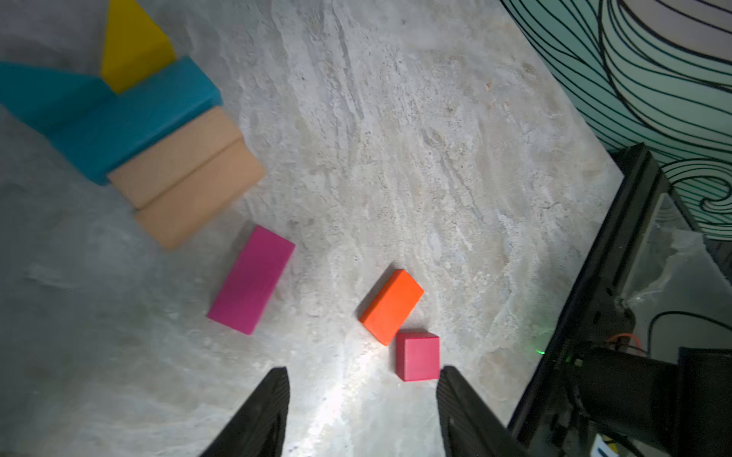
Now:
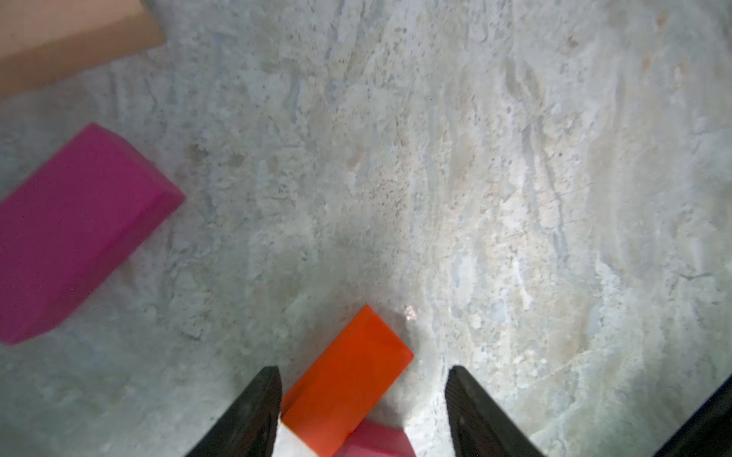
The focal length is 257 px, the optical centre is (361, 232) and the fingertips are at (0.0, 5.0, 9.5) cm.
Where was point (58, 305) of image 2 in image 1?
[252, 320]
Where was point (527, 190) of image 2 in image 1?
[451, 190]
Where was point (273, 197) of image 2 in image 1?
[332, 233]
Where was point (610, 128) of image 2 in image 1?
[482, 145]
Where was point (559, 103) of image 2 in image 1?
[453, 141]
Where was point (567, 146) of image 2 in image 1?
[463, 161]
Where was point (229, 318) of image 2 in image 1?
[329, 301]
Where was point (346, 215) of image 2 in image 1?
[369, 231]
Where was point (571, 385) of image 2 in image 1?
[506, 283]
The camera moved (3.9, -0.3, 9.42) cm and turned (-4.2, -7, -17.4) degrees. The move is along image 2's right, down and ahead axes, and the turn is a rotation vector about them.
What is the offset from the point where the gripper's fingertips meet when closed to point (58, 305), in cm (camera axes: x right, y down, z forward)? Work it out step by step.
In image 1: (252, 320)
Lens distortion: small
Corrected for the turn = (252, 320) rotated by (4.2, 7, 17.4) degrees = (272, 267)
Disparity in x = 272 − 58 = 214 px
Pixels from centre = 272 − 361 = -89 px
Depth = (focal length × move right − pixels from centre × move ahead) ÷ disparity = (257 × 3.9 − (-89) × 9.42) ÷ 214 = (1002.3 − (-838.38)) ÷ 214 = 1840.68 ÷ 214 = 8.6 cm
Right of the camera ≈ -10.2 cm
Down from the camera ≈ 2.3 cm
Offset = (right, down, depth) − fingertips = (-10.2, 2.3, 8.6) − (0.0, 5.0, 9.5) = (-10.2, -2.7, -0.9) cm
Would closing now pinch that exact spot? no
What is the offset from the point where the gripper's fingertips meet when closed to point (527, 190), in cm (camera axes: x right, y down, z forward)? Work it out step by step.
In image 1: (451, 190)
Lens distortion: small
Corrected for the turn = (451, 190) rotated by (4.2, 7, 17.4) degrees = (501, 204)
Disparity in x = 501 − 527 = -26 px
Pixels from centre = 501 − 361 = 140 px
Depth = (focal length × move right − pixels from centre × move ahead) ÷ disparity = (257 × 3.9 − 140 × 9.42) ÷ (-26) = (1002.3 − 1318.8) ÷ (-26) = -316.5 ÷ (-26) = 12.2 cm
Right of the camera = (x − centre x) × depth ÷ focal length = (527 − 361) × 12.2 ÷ 257 = 7.9 cm
Down from the camera = (y − centre y) × depth ÷ focal length = (190 − 232) × 12.2 ÷ 257 = -2.0 cm
Offset = (right, down, depth) − fingertips = (7.9, -2.0, 12.2) − (0.0, 5.0, 9.5) = (7.9, -7.0, 2.7) cm
Would closing now pinch that exact spot? no
